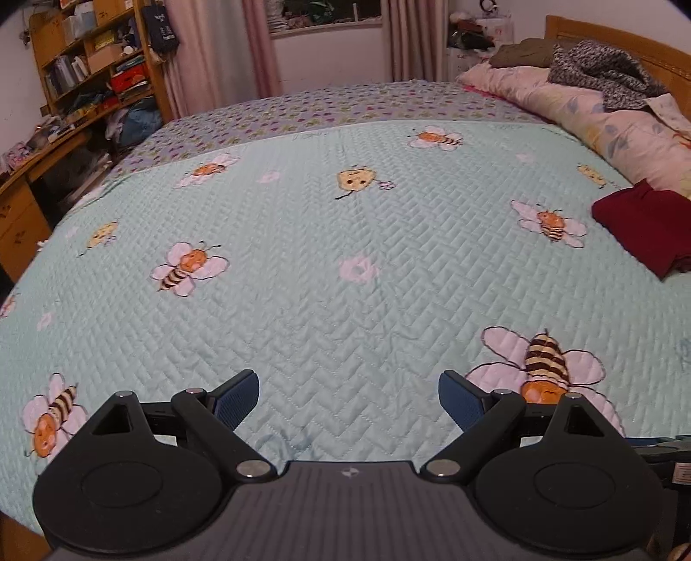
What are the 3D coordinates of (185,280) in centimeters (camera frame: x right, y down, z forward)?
(-23.5, -2.5, 41.9)

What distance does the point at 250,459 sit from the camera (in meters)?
0.064

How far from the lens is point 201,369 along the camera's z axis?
0.316 metres

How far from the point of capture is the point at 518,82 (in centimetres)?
94.3

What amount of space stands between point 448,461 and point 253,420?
25.0 centimetres

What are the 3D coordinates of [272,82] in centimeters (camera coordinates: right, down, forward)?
(-56.6, -158.6, 194.3)

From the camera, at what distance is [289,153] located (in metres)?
0.717

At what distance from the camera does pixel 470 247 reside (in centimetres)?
41.7

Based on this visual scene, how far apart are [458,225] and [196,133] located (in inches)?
43.87

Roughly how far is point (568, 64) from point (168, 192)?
1279 millimetres

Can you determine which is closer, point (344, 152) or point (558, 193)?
point (558, 193)

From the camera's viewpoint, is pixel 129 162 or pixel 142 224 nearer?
pixel 142 224

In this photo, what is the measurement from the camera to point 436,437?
251 mm

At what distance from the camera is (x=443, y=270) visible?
0.389 metres

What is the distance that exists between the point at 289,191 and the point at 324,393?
41.0cm

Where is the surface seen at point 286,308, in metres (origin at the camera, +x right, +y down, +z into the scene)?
(-0.072, 0.012, 0.366)

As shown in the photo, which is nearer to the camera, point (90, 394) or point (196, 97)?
point (90, 394)

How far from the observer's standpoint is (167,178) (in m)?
0.725

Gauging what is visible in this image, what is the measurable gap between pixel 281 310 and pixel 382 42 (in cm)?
243.1

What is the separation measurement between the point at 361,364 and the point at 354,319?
57 mm

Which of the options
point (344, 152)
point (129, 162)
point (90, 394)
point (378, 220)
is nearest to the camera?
point (90, 394)

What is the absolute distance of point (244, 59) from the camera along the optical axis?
1.741 meters

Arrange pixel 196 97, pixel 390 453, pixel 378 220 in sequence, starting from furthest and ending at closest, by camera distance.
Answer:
pixel 196 97, pixel 378 220, pixel 390 453
